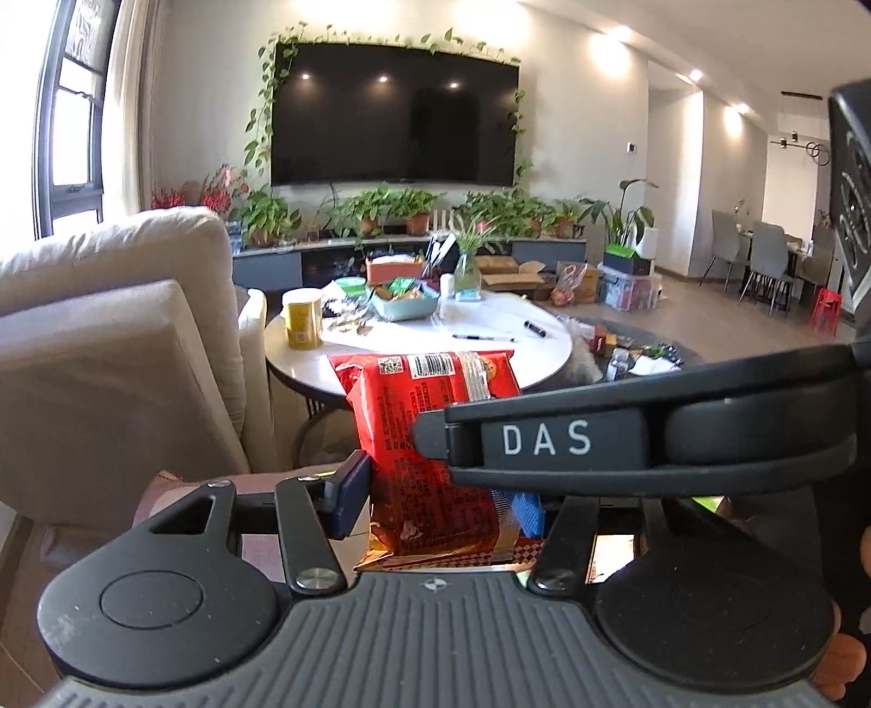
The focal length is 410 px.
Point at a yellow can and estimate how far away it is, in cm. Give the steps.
Pixel: (300, 303)
Edges: (301, 288), (302, 349)
Span in pixels = √((302 − 301)² + (349 − 288)²) = 61 px
Real span ≈ 13.5 cm
Distance from the camera = focal length × real span ÷ span in pixels = 410 × 13.5 ÷ 61 = 90.7 cm
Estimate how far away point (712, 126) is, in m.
3.04
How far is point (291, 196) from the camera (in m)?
2.17
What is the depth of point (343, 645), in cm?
4.5
